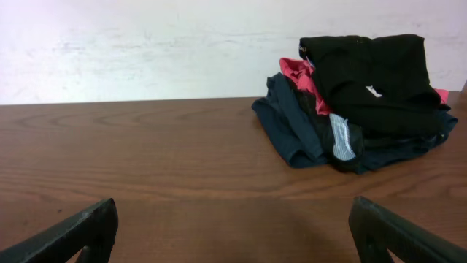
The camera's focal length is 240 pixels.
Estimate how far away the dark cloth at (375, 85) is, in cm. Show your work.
True size ≈ 16.9 cm
Edge pixels: (317, 87), (429, 85)
Apparent size = √((429 − 317)² + (87 − 85)²) = 112 px
Distance from the camera = focal length × true size / apparent size = 240 × 16.9 / 112 = 36.2 cm
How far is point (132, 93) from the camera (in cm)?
61.6
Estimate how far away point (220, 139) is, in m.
0.453
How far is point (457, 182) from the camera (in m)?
0.333
